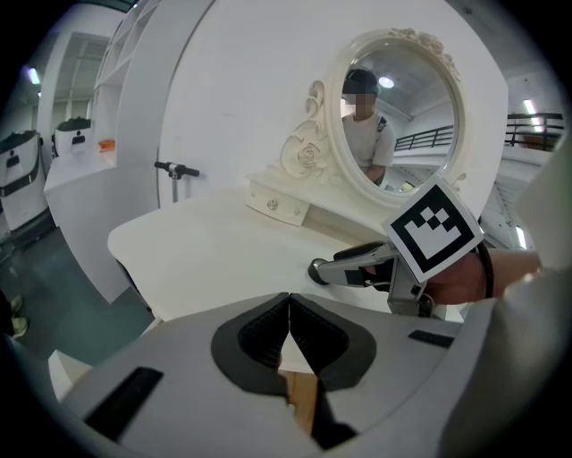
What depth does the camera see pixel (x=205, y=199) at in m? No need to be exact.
0.34 m
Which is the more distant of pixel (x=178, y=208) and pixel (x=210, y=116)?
pixel (x=210, y=116)
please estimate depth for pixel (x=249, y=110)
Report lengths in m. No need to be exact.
0.37 m
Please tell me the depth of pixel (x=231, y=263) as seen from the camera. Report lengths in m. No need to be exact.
0.20 m
